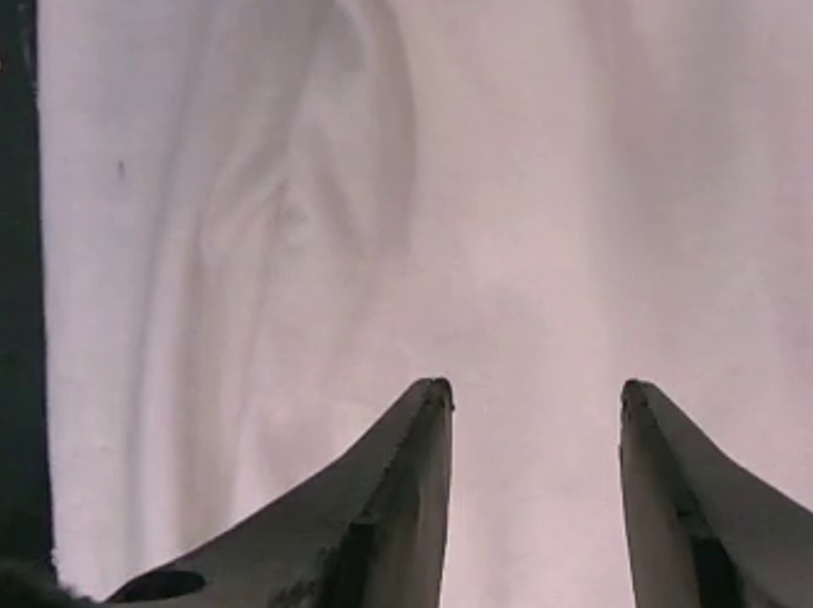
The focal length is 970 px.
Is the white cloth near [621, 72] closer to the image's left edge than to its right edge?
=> No
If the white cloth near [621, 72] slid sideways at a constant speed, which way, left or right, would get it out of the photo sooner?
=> Right
